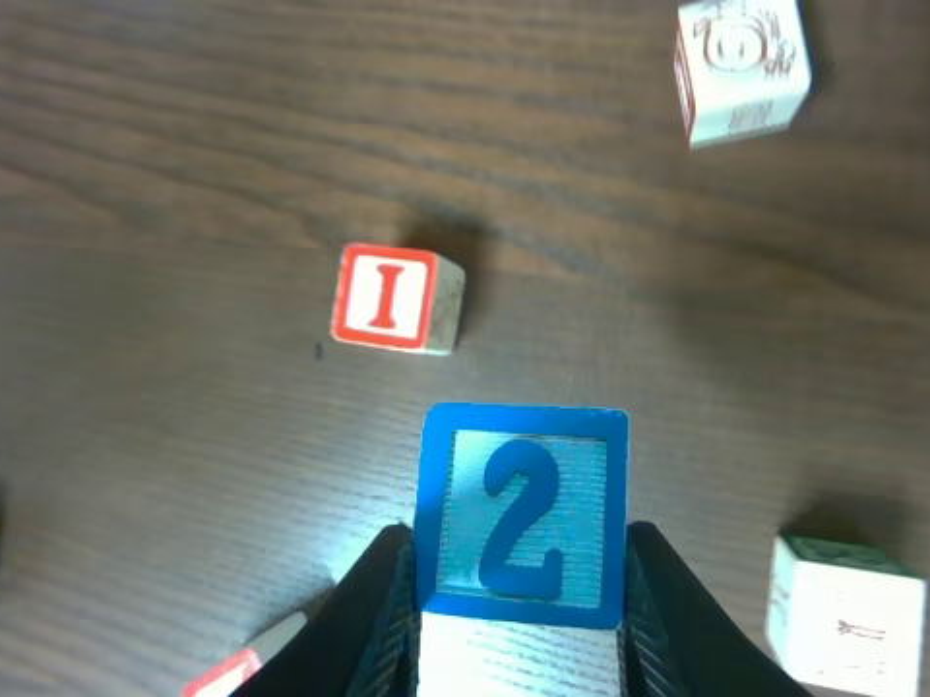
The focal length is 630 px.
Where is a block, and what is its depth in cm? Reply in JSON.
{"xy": [400, 283], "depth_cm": 18.6}
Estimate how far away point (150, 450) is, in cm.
23.7
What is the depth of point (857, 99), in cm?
19.1
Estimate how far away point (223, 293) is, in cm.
23.3
